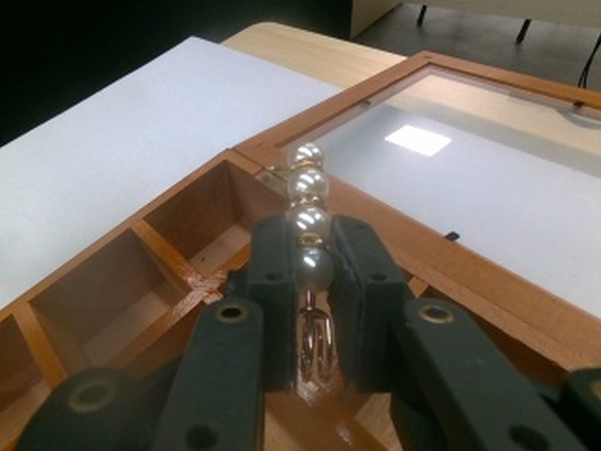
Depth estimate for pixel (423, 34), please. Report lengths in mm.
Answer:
1633
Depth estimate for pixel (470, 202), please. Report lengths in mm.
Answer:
240
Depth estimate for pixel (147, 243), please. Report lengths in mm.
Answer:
188
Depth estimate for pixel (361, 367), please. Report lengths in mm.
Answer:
75
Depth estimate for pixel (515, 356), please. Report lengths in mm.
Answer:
143
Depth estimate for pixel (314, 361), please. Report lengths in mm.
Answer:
83
